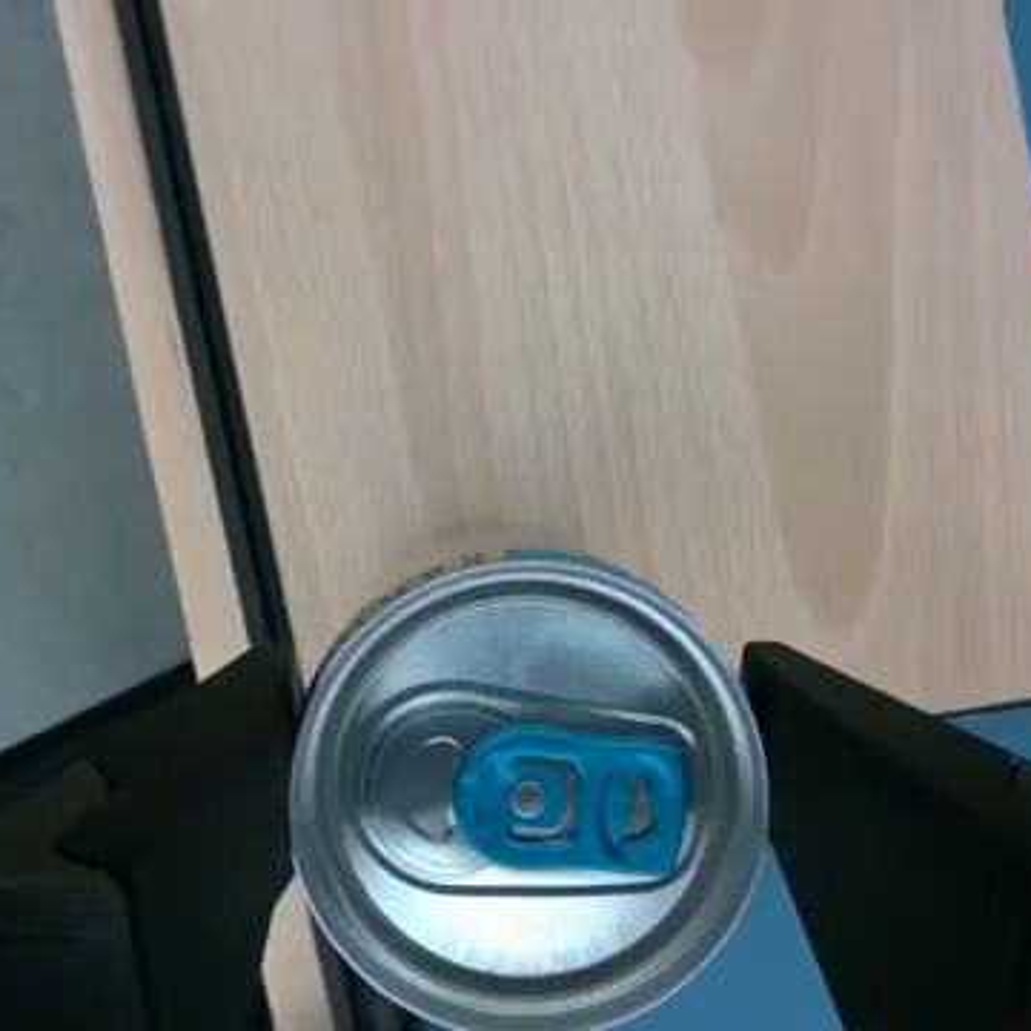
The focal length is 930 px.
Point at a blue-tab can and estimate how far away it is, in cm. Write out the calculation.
Pixel: (528, 783)
Edge pixels: (293, 790), (766, 790)
Size in pixels = 766 - 293 = 473 px
Real size ≈ 4.7 cm
Depth = focal length · real size / size in pixels = 930 · 4.7 / 473 = 9.2 cm
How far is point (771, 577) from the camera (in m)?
0.219
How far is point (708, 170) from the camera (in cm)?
21.7
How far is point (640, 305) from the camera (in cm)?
22.0
